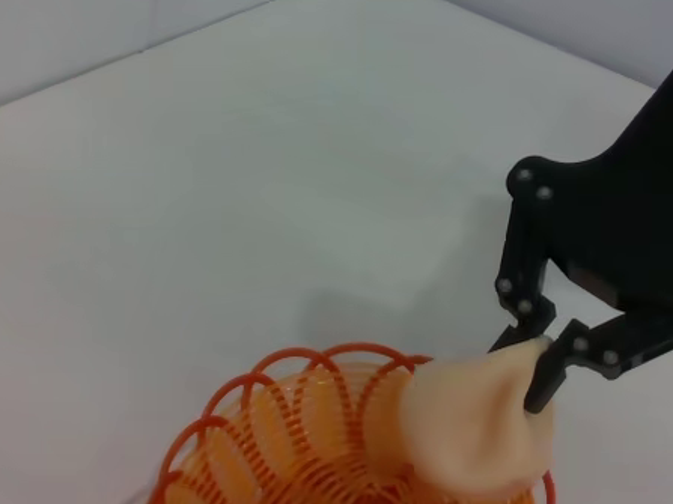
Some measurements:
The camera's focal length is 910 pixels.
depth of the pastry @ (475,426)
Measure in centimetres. 33.0 cm
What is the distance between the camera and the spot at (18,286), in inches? 16.8 in
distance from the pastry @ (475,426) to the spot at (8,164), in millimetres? 304 mm
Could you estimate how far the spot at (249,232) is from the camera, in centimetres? 51.1 cm
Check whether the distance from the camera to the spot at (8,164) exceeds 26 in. no
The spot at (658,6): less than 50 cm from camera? no
